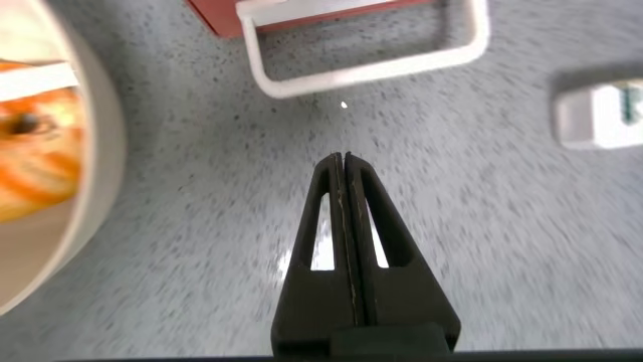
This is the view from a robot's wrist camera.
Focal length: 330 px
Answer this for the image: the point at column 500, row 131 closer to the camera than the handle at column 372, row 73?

No.

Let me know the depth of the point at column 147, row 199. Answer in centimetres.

24.5 cm.

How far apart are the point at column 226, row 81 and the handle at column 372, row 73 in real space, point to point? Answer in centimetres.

10.8 cm.

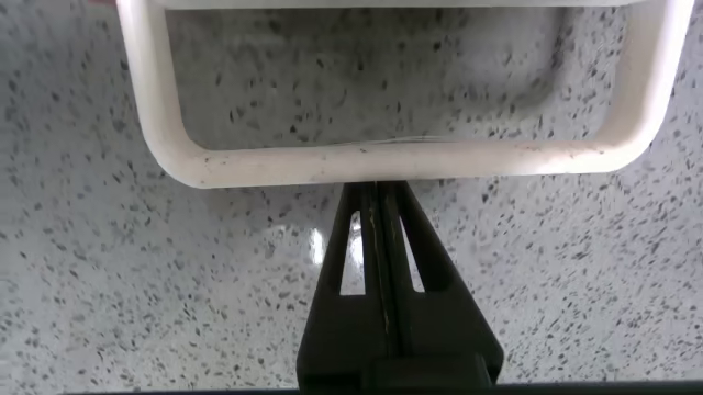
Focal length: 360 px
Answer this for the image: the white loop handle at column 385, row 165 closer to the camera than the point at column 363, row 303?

No.

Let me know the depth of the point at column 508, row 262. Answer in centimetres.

16.5 cm.

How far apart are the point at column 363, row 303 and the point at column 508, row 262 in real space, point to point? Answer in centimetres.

11.5 cm.

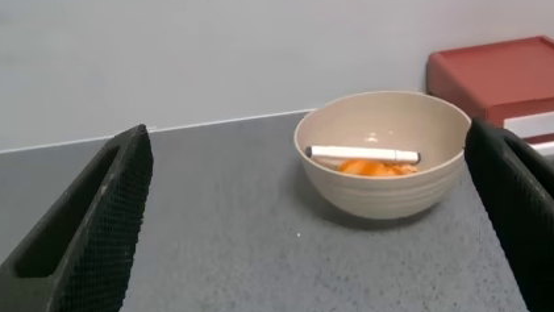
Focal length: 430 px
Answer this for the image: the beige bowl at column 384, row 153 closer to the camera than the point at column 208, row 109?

Yes.

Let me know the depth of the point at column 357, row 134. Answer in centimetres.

58.1 cm.

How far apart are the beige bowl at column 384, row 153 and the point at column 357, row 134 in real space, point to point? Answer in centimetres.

5.8 cm.

